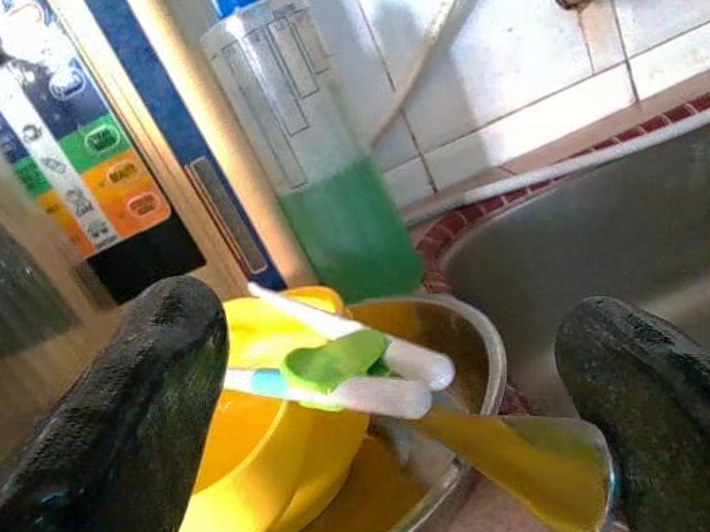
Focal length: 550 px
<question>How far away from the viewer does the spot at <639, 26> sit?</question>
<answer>~466mm.</answer>
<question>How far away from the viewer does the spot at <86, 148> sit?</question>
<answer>~290mm.</answer>
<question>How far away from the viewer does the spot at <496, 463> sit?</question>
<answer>~95mm.</answer>
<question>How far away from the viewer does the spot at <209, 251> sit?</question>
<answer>~311mm.</answer>
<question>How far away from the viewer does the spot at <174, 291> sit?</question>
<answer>~94mm.</answer>
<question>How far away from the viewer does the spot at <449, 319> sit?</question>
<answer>~207mm.</answer>
